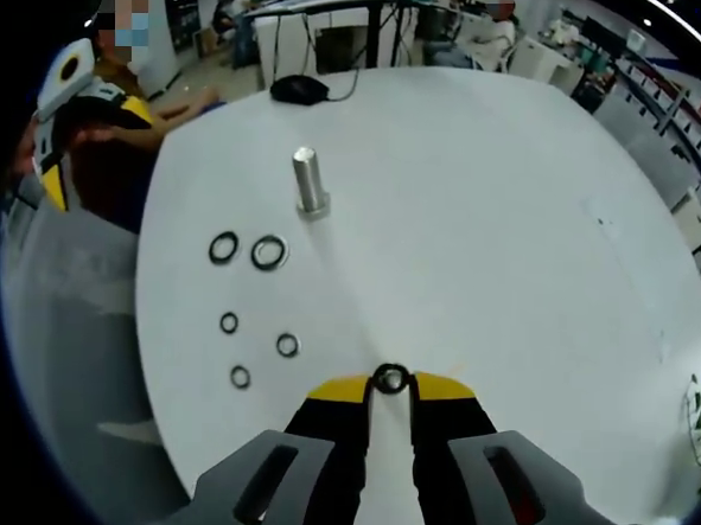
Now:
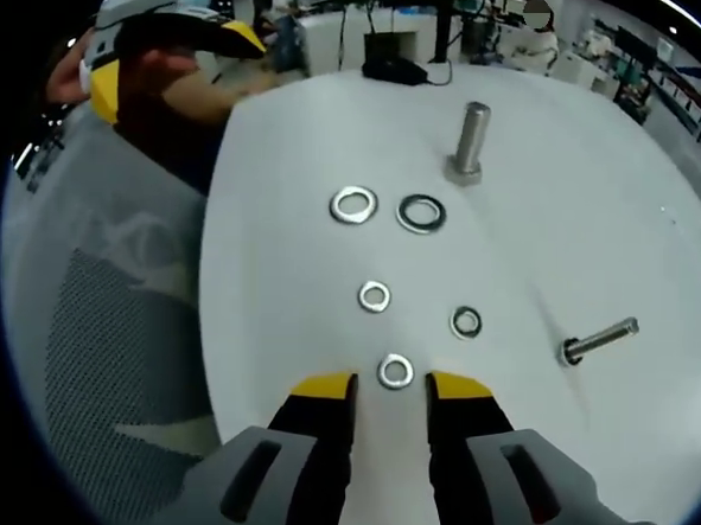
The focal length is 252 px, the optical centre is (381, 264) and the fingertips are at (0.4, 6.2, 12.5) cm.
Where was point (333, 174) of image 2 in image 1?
[217, 215]
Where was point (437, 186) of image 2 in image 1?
[288, 224]
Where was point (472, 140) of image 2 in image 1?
[305, 183]
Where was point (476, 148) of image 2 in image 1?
[310, 190]
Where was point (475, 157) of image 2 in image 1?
[310, 197]
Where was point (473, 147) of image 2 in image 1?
[308, 189]
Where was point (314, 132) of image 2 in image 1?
[211, 173]
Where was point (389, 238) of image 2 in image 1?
[245, 276]
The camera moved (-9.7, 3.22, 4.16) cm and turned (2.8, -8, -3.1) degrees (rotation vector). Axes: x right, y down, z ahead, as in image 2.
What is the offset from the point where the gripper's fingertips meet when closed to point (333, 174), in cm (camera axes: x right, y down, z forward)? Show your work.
Match in image 1: (217, 215)
Lens distortion: too large to triangulate
Depth by eye ≈ 20.1 cm
Right of the camera ≈ -4.0 cm
Down from the camera ≈ -7.6 cm
From the fingertips = (right, down, depth) - fingertips = (-4.0, -7.6, 20.1) - (0.4, 6.2, 12.5) = (-4.4, -13.8, 7.6) cm
Between the fingers? no
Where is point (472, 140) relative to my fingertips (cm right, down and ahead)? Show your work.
Match in image 1: (305, 183)
Lens distortion: too large to triangulate
Depth by eye ≈ 15.9 cm
Right of the camera ≈ 6.6 cm
Down from the camera ≈ -9.0 cm
From the fingertips = (right, down, depth) - fingertips = (6.6, -9.0, 15.9) - (0.4, 6.2, 12.5) = (6.2, -15.2, 3.4) cm
Between the fingers? no
